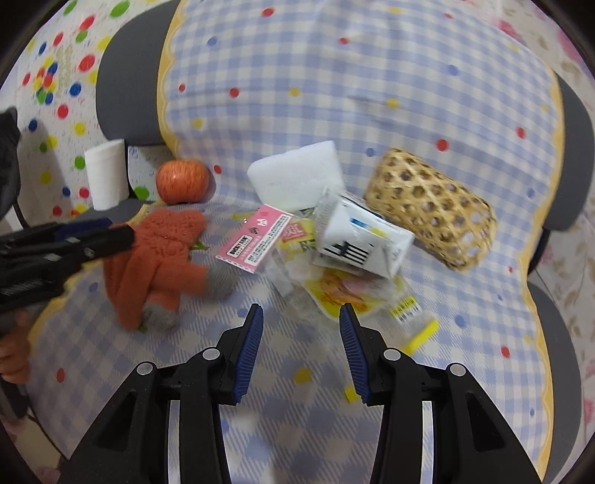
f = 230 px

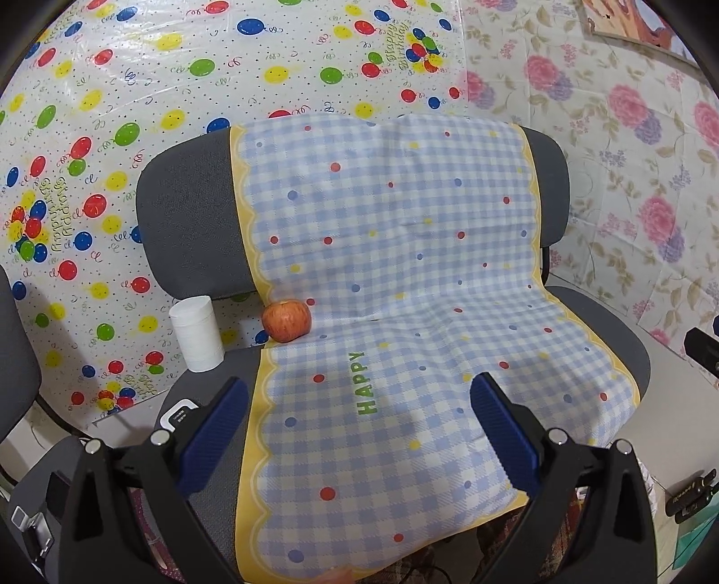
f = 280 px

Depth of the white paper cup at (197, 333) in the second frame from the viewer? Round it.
approx. 36 centimeters
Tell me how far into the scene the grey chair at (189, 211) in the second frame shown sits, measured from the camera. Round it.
approx. 36 centimeters
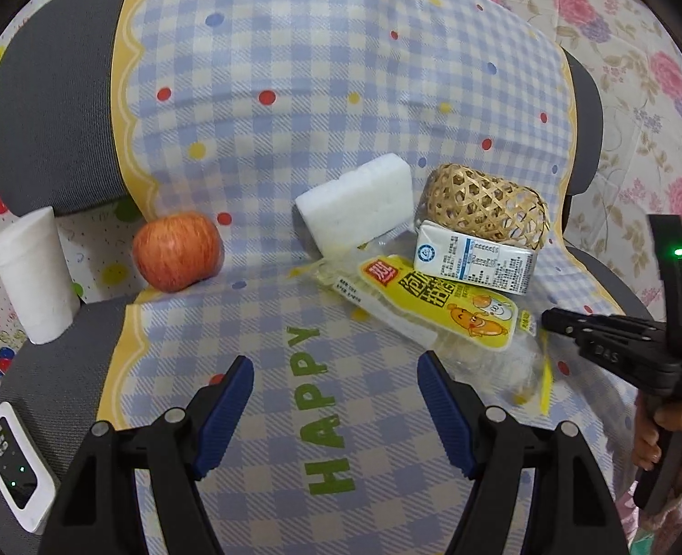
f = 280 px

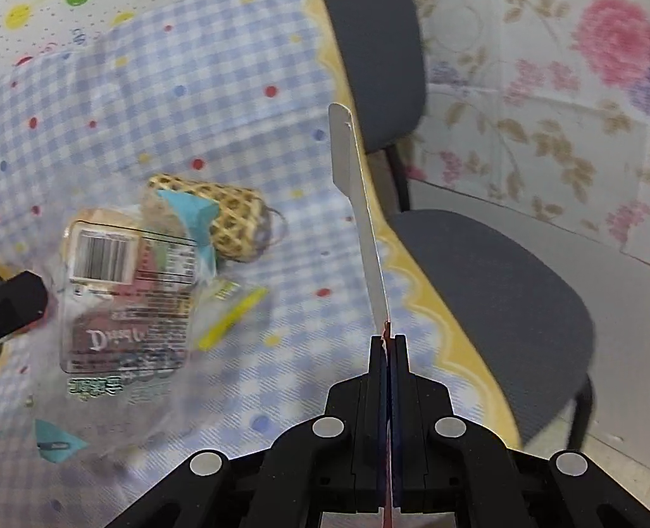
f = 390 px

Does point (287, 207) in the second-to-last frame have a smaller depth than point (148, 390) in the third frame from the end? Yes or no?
yes
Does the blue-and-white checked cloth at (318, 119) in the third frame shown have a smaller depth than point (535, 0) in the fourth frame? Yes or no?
yes
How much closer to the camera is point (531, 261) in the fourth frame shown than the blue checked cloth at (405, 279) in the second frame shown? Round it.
16 centimeters
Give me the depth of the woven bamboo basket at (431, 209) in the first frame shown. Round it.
approx. 18 centimeters
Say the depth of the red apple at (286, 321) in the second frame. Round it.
approx. 43 centimeters
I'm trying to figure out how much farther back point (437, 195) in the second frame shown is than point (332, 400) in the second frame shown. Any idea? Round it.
approx. 11 centimeters
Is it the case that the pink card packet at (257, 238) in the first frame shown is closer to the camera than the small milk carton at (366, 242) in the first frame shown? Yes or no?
no
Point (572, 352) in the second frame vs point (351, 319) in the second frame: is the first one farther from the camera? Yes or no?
no
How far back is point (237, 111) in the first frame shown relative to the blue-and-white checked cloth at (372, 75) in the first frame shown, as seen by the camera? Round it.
approx. 4 centimeters
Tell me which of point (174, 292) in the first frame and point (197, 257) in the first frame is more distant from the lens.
point (197, 257) in the first frame
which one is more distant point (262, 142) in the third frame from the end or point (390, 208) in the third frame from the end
point (390, 208) in the third frame from the end
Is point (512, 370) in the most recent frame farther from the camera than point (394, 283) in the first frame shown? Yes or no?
yes
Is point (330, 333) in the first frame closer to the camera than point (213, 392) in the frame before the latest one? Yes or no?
no
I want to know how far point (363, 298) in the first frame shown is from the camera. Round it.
approx. 17 centimeters
